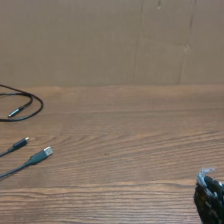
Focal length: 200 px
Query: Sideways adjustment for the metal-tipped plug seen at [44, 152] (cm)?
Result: 9.3 centimetres left
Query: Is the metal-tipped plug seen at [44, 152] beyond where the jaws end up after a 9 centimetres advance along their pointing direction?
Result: yes
